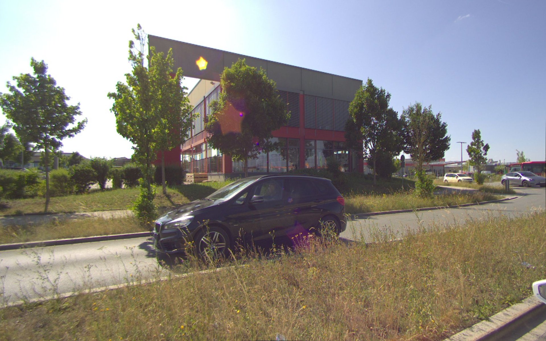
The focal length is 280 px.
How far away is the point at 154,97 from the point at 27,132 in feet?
26.6

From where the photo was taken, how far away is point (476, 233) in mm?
5988

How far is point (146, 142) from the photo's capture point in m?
8.87

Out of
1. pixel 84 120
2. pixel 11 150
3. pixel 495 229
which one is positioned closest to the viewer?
pixel 495 229

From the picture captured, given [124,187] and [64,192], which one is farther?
[124,187]

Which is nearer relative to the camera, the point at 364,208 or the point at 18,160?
the point at 364,208

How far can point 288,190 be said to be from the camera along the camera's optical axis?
6424mm

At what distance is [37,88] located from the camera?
41.0 feet

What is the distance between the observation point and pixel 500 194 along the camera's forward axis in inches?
769

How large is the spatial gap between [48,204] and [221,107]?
30.3 feet

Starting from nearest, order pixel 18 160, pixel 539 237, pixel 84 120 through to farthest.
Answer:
pixel 539 237
pixel 84 120
pixel 18 160

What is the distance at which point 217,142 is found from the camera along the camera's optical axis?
1760 cm

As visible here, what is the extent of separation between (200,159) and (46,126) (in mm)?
18079

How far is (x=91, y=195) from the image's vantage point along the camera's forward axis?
14349 mm

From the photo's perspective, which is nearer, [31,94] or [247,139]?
[31,94]

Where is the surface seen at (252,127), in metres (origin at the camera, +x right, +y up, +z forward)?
(-1.43, 2.69, 17.33)

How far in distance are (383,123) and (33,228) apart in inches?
999

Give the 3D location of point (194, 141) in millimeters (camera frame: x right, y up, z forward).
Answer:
(-9630, 3649, 33670)

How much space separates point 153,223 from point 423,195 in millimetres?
13419

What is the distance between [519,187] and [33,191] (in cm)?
3740

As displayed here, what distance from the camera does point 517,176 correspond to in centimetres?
3013

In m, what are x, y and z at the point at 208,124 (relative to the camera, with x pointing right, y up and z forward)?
(-3.93, 2.72, 16.55)

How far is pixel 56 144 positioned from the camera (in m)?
13.1
